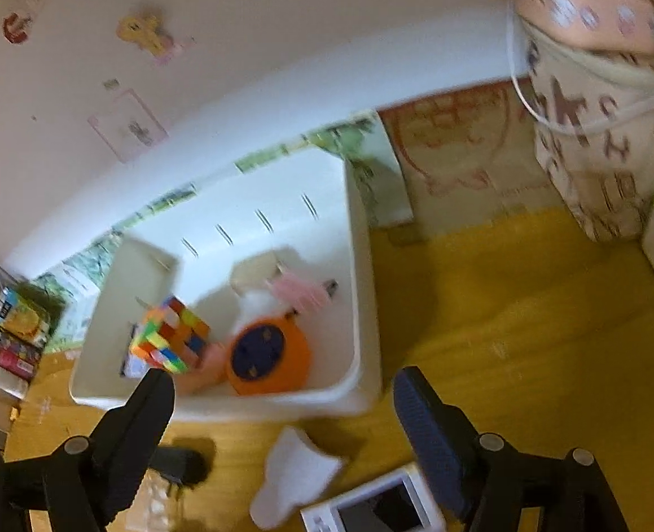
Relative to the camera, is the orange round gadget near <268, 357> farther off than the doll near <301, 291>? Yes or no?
No
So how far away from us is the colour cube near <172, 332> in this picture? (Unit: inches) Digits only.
12.1
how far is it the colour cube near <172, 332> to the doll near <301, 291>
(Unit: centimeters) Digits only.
13.0
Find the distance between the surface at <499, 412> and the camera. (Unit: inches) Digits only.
8.5
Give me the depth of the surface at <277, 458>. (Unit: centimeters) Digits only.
23.5
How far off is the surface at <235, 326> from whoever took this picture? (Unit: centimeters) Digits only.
35.4
